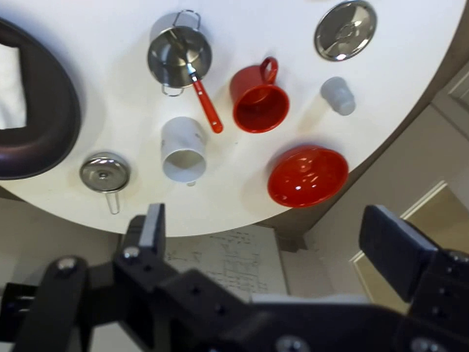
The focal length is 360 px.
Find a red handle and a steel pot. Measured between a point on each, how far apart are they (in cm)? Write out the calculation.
Red handle: pixel (205, 101), depth ≈ 52.8 cm
Steel pot: pixel (181, 22), depth ≈ 49.2 cm
Offset in the image plane ≈ 10.7 cm
Depth offset = 52.8 − 49.2 = 3.6 cm
Total distance = √(offset in the image plane² + depth offset²) = √(10.7² + 3.6²) = 11.3 cm
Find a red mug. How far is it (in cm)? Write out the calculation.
Position in the image: (260, 99)
Opposite edges: (248, 67), (268, 130)
Size in the image = √((268 − 248)² + (130 − 67)²) = 66 px
Physical size ≈ 11.2 cm
Depth = focal length × physical size ÷ size in the image = 360 × 11.2 ÷ 66 = 61.1 cm
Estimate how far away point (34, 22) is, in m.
0.54
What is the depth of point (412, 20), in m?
0.58
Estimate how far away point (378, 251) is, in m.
0.14
